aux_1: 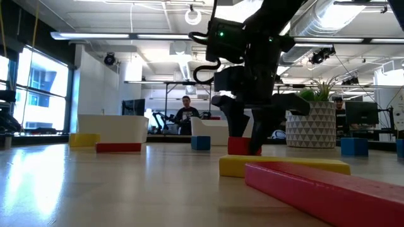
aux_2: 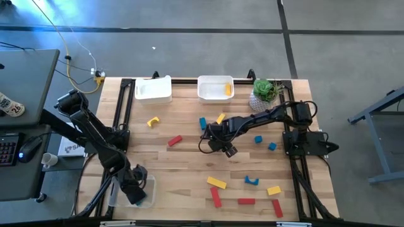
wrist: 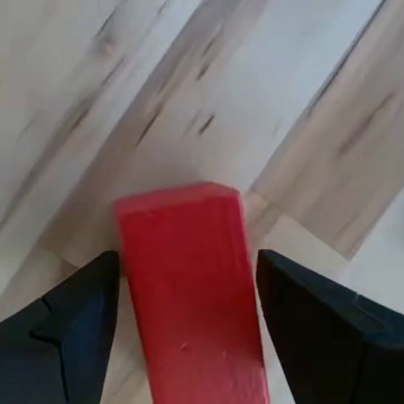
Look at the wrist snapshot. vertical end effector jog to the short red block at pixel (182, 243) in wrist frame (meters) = up by 0.019
